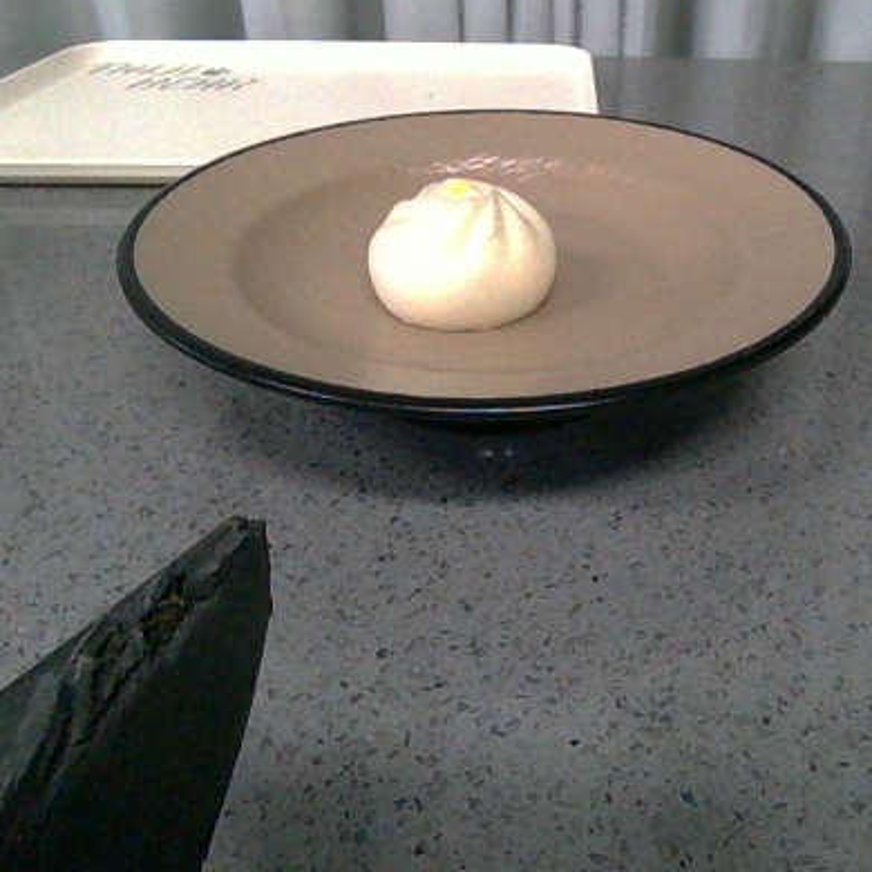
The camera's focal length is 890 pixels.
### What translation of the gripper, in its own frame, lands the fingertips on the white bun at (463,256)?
3.0 cm left, 3.7 cm down, 16.0 cm forward

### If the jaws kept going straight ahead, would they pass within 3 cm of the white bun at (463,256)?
Nope

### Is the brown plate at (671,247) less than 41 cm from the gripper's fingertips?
Yep

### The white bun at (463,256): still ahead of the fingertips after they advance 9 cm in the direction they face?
Yep

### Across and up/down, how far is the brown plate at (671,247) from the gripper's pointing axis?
3.9 cm right, 5.9 cm down

